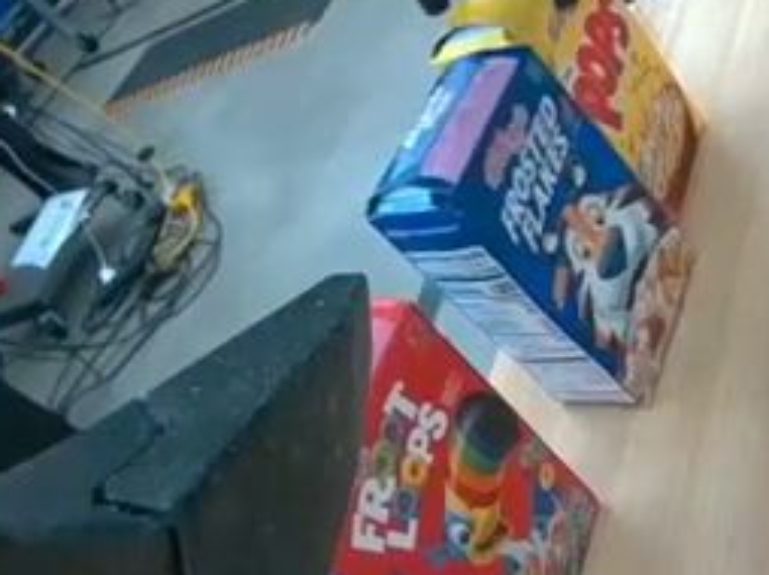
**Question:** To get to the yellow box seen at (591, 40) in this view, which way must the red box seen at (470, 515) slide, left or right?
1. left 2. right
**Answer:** 2

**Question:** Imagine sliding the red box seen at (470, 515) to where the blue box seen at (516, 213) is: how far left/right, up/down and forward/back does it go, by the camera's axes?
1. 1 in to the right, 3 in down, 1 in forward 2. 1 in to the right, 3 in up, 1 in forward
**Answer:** 2

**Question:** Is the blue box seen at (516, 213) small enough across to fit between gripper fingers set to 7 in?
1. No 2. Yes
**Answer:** 2

